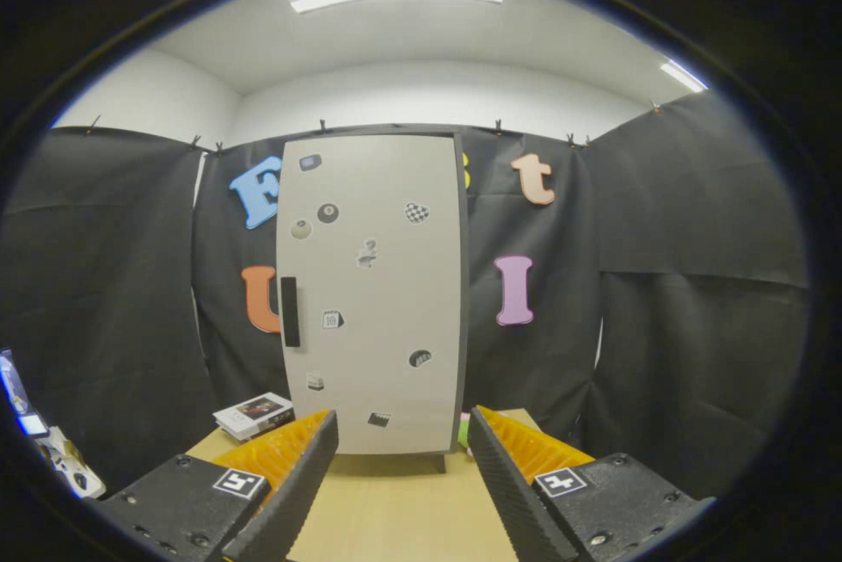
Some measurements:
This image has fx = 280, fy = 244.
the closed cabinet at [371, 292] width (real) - 38.8 centimetres
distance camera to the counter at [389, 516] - 47.5 centimetres
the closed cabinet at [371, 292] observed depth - 55.0 centimetres
